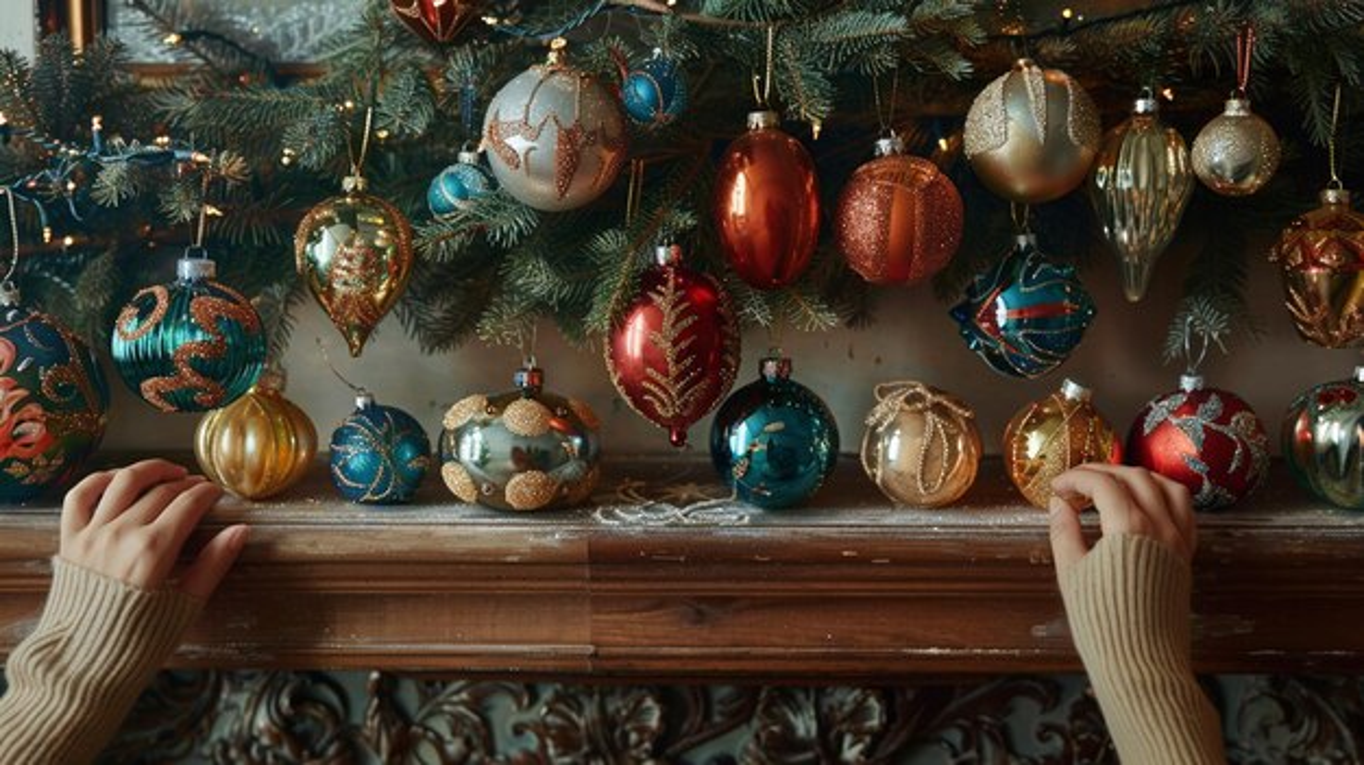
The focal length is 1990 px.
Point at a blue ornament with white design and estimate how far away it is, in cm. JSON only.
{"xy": [1025, 312], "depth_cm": 116.7}
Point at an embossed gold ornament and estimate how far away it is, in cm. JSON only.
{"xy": [354, 260], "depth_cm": 114.8}
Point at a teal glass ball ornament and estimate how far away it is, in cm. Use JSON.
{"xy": [188, 341], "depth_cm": 114.4}
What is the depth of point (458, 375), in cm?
135.1
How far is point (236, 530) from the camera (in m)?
1.150
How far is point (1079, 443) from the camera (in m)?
1.169
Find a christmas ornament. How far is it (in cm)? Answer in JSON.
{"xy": [1140, 192], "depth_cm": 114.4}
